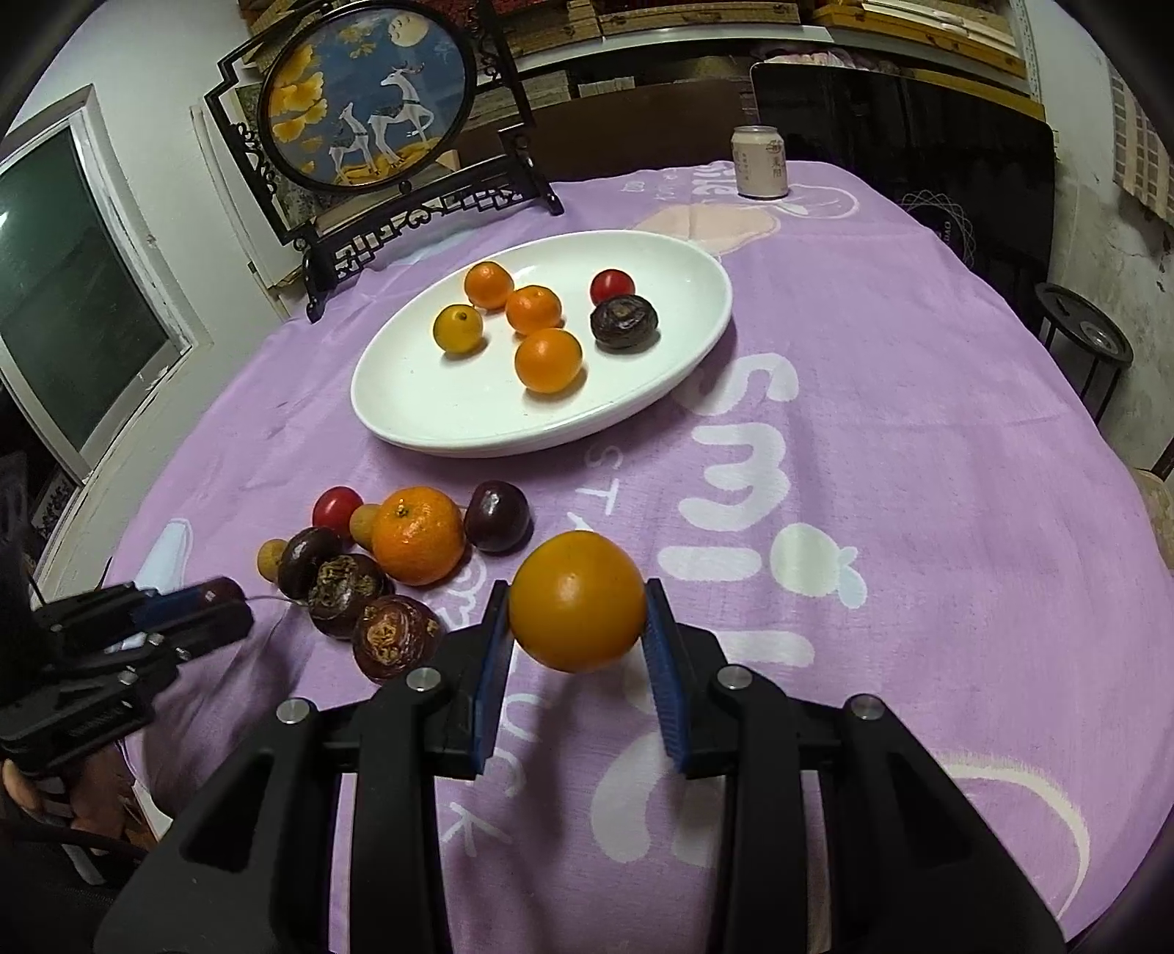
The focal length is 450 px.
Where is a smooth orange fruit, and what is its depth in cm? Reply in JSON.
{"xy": [577, 594], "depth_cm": 10.3}
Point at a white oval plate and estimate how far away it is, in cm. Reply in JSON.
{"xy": [417, 398], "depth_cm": 28.7}
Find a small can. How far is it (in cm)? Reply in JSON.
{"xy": [760, 160], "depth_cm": 39.1}
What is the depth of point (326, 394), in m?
0.340
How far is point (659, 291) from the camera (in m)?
0.296
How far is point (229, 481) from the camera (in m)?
0.303
